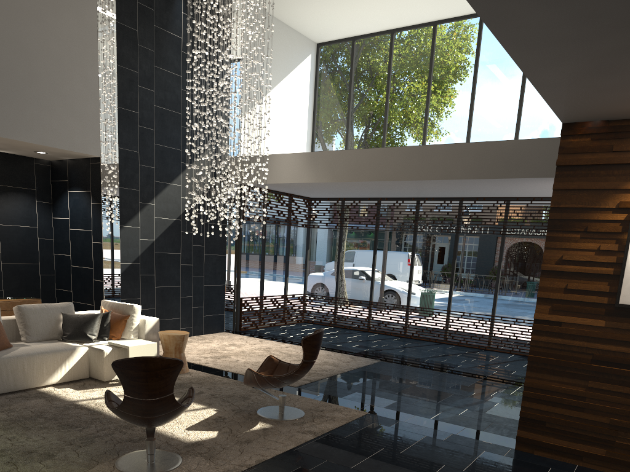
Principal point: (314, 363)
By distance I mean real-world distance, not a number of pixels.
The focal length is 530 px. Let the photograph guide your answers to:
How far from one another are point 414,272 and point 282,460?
7.32 metres

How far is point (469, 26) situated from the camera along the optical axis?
9.50m

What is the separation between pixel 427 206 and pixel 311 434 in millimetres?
6924

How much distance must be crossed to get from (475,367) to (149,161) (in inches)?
239

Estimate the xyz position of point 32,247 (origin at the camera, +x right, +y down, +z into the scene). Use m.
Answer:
(-4.41, -1.81, 8.28)

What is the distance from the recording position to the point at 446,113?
9.94 metres

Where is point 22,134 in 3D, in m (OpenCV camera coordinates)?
(-3.68, -2.88, 6.68)

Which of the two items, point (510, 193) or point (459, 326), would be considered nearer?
point (510, 193)

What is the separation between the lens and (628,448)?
435 cm

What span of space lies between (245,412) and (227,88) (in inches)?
218

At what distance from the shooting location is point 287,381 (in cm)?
521

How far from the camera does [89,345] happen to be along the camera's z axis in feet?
20.7

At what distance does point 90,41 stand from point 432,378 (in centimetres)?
658

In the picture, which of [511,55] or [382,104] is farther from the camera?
[382,104]

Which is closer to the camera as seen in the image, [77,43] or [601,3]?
[601,3]

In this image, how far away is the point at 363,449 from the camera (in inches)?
183

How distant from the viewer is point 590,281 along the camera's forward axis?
4.34m

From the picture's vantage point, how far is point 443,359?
8.97m

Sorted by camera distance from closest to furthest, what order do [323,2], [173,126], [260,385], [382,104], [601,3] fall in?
[601,3] < [260,385] < [173,126] < [323,2] < [382,104]

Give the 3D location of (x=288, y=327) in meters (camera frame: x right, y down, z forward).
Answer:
(-0.58, -0.78, 11.51)

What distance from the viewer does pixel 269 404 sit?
5.79 meters

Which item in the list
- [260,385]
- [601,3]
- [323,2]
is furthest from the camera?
[323,2]

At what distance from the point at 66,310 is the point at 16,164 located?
9.78 ft
